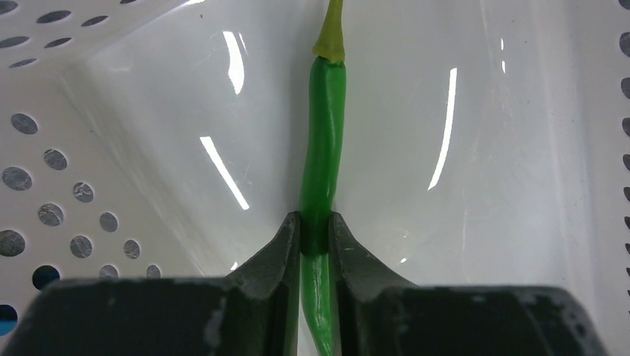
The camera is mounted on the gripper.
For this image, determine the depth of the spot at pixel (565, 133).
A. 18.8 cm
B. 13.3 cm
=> B. 13.3 cm
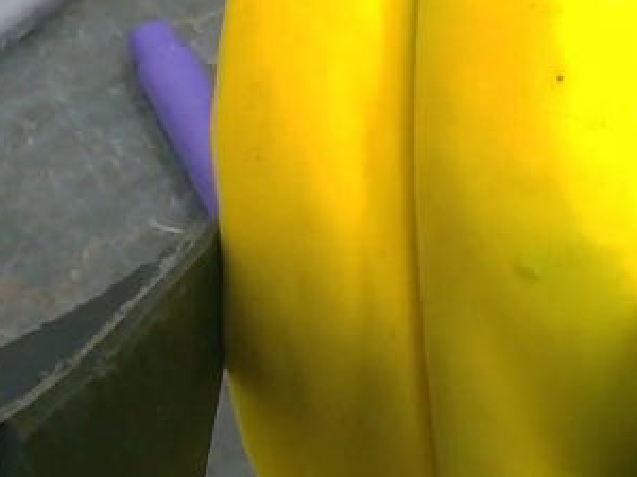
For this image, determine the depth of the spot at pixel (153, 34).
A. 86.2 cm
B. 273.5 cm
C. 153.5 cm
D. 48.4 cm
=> D. 48.4 cm
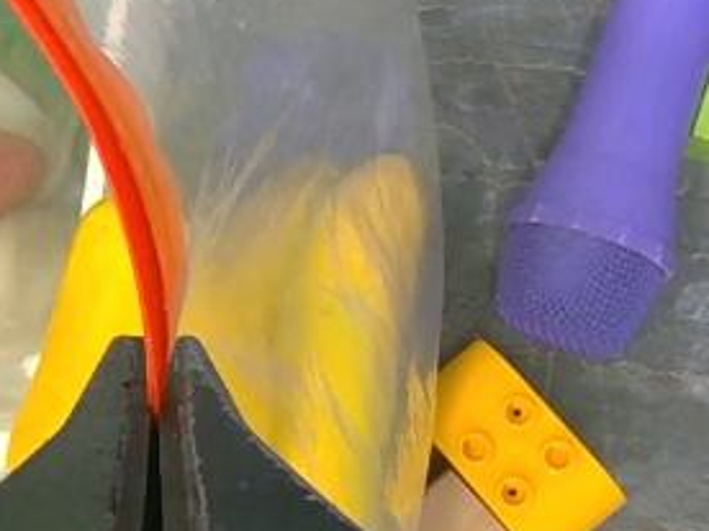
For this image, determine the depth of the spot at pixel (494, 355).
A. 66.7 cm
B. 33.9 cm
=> B. 33.9 cm
